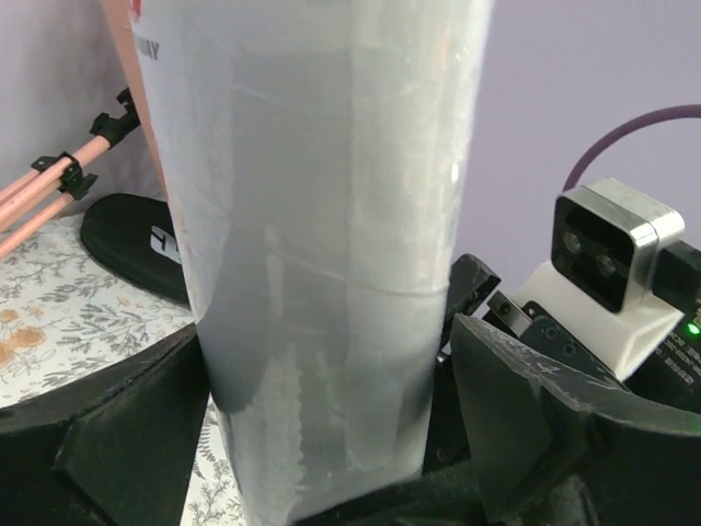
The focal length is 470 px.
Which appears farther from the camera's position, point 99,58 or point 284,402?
point 99,58

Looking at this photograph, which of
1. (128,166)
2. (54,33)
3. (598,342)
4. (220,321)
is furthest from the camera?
(128,166)

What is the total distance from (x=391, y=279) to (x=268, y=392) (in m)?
0.041

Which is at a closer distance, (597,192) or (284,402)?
(284,402)

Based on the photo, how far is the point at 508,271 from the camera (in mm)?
752

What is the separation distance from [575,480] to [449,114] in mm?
64

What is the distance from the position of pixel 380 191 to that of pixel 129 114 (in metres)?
0.634

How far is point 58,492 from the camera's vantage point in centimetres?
7.0

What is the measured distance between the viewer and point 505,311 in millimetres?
211

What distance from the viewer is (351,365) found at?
106 millimetres

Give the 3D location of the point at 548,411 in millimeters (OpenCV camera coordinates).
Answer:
(34, 25, 80)

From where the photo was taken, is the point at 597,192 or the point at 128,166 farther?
the point at 128,166

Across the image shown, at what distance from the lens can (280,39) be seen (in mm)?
66

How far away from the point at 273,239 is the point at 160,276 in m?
0.608

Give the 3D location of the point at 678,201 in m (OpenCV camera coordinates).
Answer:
(0.433, -0.081, 0.621)

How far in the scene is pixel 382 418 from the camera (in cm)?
12.1

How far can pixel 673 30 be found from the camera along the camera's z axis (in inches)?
22.82

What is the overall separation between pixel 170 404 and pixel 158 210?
733 mm

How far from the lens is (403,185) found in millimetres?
84

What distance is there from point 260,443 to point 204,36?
0.320 ft

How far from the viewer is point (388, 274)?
0.309 ft

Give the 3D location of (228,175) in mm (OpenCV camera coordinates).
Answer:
(-21, -15, 80)

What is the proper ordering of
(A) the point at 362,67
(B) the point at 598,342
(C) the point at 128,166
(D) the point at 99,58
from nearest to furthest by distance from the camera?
(A) the point at 362,67 → (B) the point at 598,342 → (D) the point at 99,58 → (C) the point at 128,166
